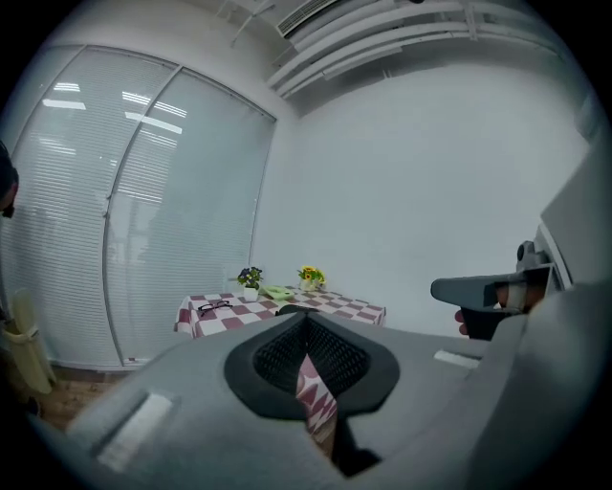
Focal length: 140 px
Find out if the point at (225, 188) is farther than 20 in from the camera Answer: Yes.
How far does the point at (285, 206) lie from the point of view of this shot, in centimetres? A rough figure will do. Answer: The depth is 132 cm.
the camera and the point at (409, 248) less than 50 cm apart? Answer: No.
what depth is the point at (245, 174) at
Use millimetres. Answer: Maybe 1059 mm.
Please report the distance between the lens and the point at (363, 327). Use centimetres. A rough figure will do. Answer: 8 cm from the camera.
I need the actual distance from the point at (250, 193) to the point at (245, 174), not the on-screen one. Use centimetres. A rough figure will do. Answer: About 16 cm apart.
